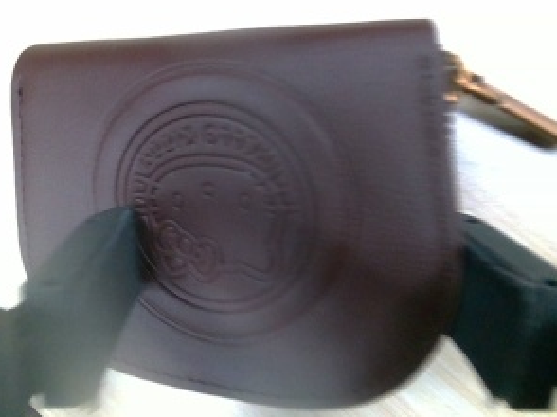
Grasp planning: width of the brown pouch? In cm, please.
Approximately 10.2 centimetres.
What's the distance to the brown pouch from the camera position? In cm, please.
Approximately 8.6 centimetres.
